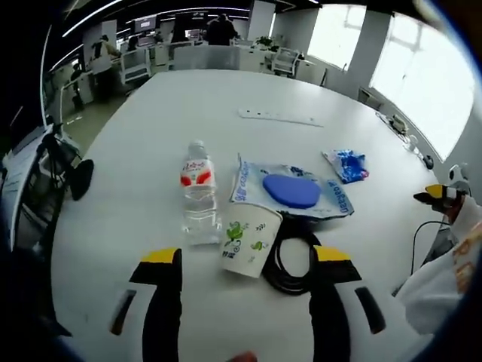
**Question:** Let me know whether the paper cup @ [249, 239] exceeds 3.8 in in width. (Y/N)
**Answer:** N

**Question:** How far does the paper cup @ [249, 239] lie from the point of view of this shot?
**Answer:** 16.5 cm or so.

